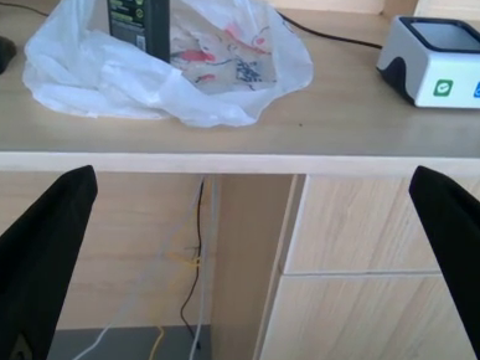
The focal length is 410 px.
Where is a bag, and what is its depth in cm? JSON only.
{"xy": [242, 62], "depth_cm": 49.1}
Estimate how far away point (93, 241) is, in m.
1.015
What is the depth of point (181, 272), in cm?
109.5
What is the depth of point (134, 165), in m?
0.332
